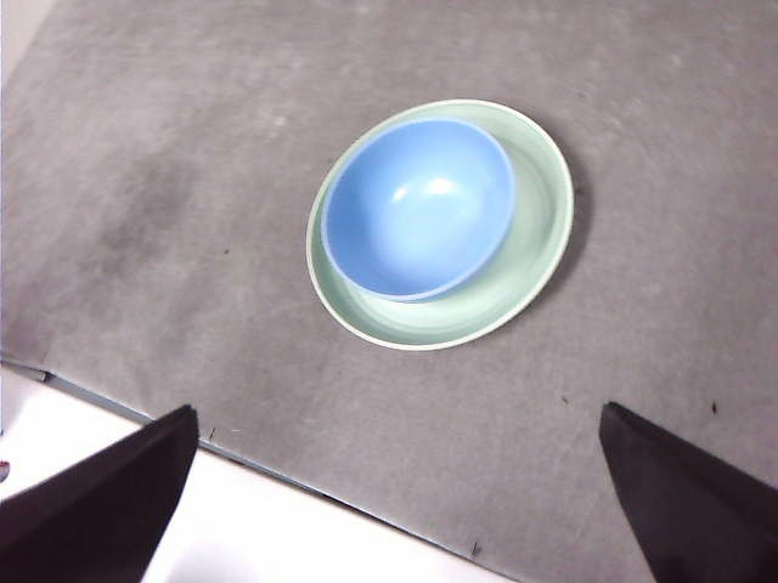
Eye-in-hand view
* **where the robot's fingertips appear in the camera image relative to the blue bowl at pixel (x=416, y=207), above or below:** Below.
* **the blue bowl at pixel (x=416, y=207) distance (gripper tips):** 327 mm.
